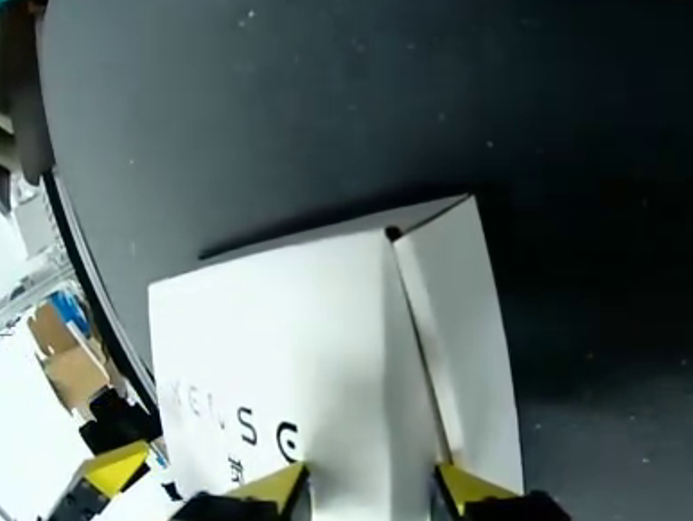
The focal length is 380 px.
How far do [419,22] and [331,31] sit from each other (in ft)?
0.109

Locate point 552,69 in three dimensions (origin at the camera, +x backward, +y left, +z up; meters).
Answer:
(-0.076, -0.050, 0.051)

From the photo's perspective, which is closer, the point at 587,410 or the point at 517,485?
the point at 587,410

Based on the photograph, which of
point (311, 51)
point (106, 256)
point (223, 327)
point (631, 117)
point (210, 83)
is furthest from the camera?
point (106, 256)

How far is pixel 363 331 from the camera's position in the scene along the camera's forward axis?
92mm

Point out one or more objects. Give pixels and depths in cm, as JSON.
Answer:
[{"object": "box", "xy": [289, 367], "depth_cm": 11.2}]

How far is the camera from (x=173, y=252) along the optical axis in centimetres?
26.9

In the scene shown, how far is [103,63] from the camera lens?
243 mm

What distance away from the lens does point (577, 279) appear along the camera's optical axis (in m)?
0.093

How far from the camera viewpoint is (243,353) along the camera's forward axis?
0.429ft

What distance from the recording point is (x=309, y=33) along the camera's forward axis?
118 mm

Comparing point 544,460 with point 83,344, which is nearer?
point 544,460

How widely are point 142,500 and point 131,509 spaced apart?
0.148m

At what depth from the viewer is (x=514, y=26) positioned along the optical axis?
0.077 meters

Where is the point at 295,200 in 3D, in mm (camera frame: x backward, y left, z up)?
(-157, 22, 26)

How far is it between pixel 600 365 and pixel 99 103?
40.2cm

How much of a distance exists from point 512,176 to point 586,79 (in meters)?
0.035

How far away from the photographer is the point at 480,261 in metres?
0.106
